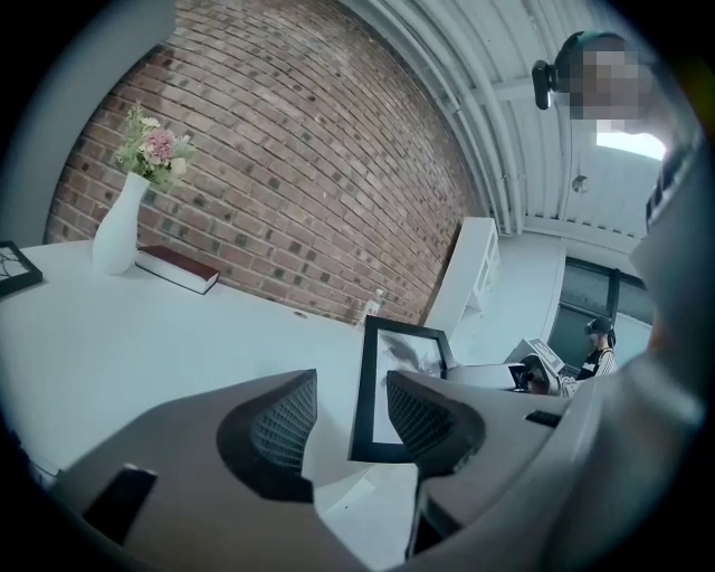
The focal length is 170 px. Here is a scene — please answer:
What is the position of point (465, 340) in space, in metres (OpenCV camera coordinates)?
(1.159, 0.616, 1.579)

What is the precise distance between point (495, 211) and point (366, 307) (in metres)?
2.222

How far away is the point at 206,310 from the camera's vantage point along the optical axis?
12.13 inches

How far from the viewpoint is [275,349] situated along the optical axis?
1.091ft

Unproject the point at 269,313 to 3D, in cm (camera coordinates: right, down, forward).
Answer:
(-28.1, 9.8, 50.2)

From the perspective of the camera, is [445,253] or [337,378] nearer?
[337,378]

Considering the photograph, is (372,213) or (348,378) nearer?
(348,378)

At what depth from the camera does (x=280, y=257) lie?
61.4 centimetres

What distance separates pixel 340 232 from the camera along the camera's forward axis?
0.738 meters

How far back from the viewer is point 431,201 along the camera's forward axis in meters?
1.081

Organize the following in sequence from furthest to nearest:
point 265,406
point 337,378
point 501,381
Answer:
point 337,378, point 501,381, point 265,406

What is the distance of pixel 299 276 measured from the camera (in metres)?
0.678

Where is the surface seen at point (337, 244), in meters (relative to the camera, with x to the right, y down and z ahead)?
(-0.087, -0.176, 0.746)

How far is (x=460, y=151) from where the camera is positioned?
3.978 feet

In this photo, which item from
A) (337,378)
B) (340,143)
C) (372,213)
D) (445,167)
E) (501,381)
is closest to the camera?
(501,381)

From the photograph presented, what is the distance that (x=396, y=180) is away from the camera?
849 mm

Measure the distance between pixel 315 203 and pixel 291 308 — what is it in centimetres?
43.9

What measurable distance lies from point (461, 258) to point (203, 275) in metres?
1.559

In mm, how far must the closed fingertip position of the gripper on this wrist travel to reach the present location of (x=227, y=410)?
87

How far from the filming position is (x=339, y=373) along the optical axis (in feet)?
1.191

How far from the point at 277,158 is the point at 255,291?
50.6cm

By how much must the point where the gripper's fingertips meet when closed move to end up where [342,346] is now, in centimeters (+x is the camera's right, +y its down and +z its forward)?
(-5.7, 15.7, 42.1)

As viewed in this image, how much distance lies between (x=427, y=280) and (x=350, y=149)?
1045mm

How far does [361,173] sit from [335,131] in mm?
227

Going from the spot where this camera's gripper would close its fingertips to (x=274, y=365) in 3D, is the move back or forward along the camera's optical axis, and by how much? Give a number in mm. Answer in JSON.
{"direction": "forward", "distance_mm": 168}

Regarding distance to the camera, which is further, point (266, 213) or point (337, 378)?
point (266, 213)

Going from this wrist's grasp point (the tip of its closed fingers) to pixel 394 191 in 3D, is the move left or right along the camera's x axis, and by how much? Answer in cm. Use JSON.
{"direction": "right", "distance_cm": 20.2}
